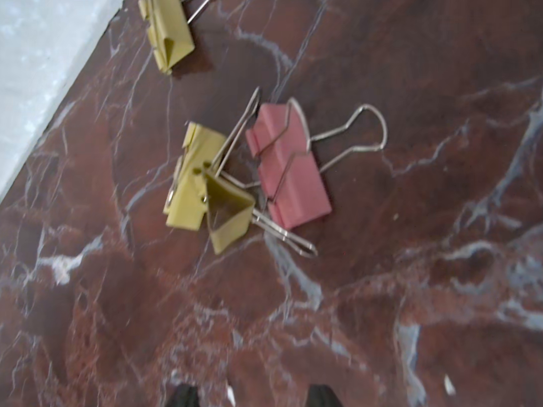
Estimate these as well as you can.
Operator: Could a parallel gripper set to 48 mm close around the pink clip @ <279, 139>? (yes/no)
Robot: Yes
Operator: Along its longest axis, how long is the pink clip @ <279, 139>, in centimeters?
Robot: 5.1
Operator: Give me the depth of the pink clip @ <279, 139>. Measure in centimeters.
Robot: 14.7
